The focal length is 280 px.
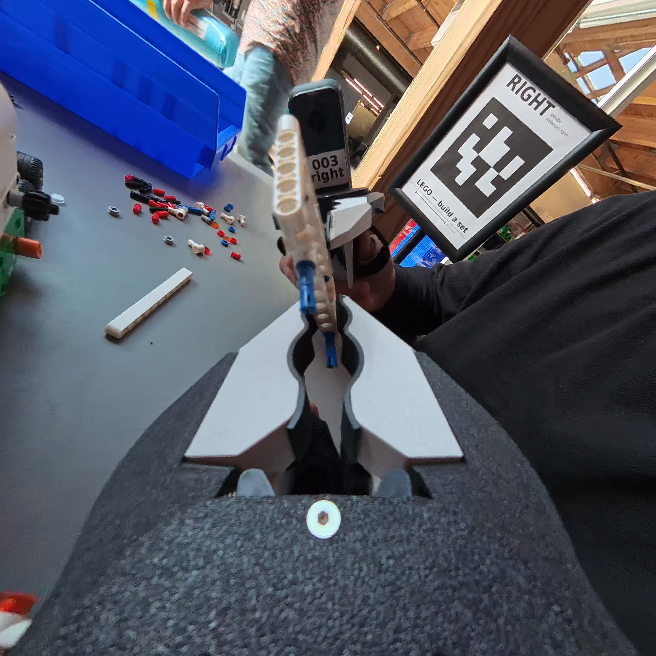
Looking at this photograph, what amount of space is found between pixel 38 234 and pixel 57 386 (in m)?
0.117

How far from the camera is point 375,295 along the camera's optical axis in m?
0.326

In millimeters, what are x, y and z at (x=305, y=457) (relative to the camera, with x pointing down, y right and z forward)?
(84, -15, 177)

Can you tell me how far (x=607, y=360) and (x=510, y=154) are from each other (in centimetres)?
47.8

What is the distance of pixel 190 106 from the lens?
29.3cm

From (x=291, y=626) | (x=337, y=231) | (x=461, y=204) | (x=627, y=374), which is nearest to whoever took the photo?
(x=291, y=626)

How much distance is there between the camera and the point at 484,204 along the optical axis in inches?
21.98

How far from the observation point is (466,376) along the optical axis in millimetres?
311

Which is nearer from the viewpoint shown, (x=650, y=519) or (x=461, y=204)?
(x=650, y=519)

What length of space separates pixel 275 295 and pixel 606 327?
0.300 m

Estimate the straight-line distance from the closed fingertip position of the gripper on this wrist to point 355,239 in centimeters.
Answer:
8.8

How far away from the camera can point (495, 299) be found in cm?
32.9

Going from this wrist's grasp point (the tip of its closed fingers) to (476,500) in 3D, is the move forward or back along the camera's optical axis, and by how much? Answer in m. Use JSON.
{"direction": "back", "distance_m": 0.097}

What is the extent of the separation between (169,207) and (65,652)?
312mm

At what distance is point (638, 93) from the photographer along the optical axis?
1.604 metres

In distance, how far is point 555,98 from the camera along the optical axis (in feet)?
1.533

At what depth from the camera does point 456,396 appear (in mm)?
80

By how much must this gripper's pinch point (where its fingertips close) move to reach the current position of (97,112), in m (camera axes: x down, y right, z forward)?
(-0.219, -0.250, 0.146)

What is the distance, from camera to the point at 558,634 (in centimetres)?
3.8

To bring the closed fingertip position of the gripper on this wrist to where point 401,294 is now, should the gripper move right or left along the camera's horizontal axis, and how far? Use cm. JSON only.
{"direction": "right", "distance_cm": 10.3}

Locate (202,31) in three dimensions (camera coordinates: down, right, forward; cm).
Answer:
(-73.1, -31.0, 67.8)

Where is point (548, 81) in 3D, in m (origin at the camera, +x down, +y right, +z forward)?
(-0.419, 0.374, 0.467)

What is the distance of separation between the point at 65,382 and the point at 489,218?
2.200 feet

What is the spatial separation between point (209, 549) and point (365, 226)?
0.173 m

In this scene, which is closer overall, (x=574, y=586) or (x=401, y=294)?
(x=574, y=586)

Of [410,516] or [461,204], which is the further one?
[461,204]

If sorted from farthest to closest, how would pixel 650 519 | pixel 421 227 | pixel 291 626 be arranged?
pixel 421 227
pixel 650 519
pixel 291 626
